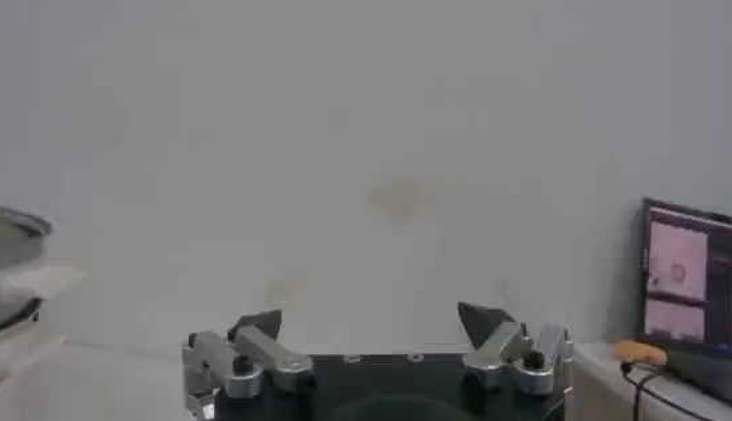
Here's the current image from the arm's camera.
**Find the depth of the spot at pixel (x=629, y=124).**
75.5 centimetres

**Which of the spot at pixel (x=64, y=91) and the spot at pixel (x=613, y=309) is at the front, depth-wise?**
the spot at pixel (x=64, y=91)

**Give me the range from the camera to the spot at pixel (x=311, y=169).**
68.8 centimetres

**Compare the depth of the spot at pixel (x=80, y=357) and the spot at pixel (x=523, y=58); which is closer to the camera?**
the spot at pixel (x=80, y=357)

